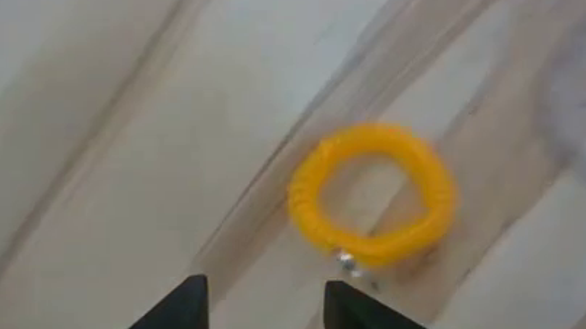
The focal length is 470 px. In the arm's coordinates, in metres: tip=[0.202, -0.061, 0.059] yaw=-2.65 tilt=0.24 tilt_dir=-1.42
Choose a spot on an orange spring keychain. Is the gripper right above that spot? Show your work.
Orange spring keychain: at (372, 194)
Where the gripper would land: (245, 249)
Gap right in the picture ≈ 0.044 m
Gap up in the picture ≈ 0.019 m
Picture right, in the arm's axes = (cos(yaw), sin(yaw)) = (cos(-2.65), sin(-2.65)) = (-0.882, -0.472)
Picture up, in the arm's axes = (-sin(yaw), cos(yaw)) = (0.472, -0.882)
Move = gap right × picture right + gap up × picture up = 0.044 × (-0.882, -0.472) + 0.019 × (0.472, -0.882) = (-0.030, -0.038) m
New position = tip + move = (0.202, -0.061) + (-0.030, -0.038) = (0.172, -0.099) m
Distance to move = √((-0.030)² + (-0.038)²) = 0.048 m
Lined up (within 0.02 m)? 0.048 ≥ 0.02, so no
